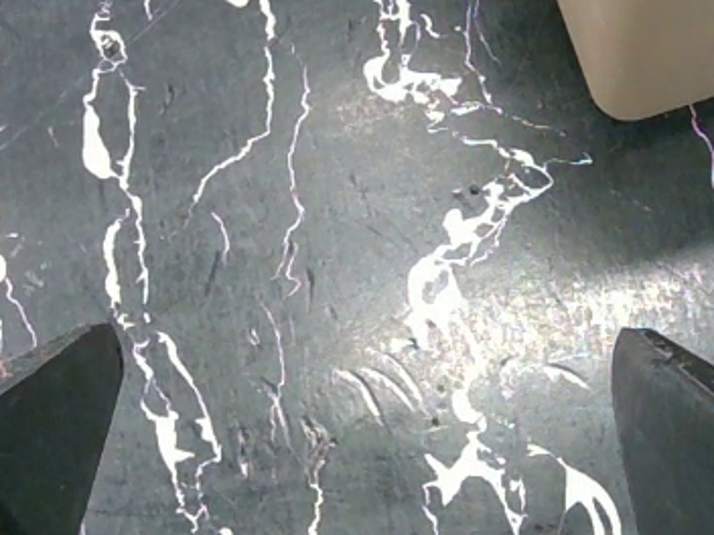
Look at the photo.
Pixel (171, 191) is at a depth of 28.9 cm.
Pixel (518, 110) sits 26.7 cm from the camera.
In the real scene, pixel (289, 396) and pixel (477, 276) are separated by 6.7 cm, point to point.
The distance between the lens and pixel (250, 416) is 26.9 cm.
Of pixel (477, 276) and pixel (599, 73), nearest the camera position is pixel (599, 73).
